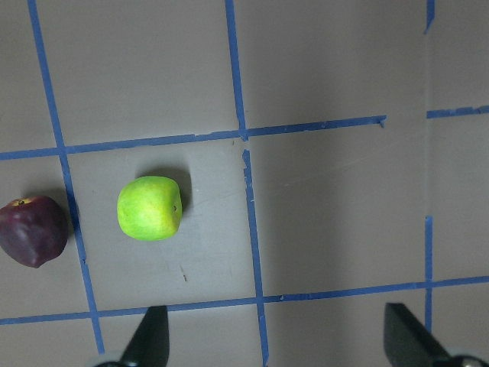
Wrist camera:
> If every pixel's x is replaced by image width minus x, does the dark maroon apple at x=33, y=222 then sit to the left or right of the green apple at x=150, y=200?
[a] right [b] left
a
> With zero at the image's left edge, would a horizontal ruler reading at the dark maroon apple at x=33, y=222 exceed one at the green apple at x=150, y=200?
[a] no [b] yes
a
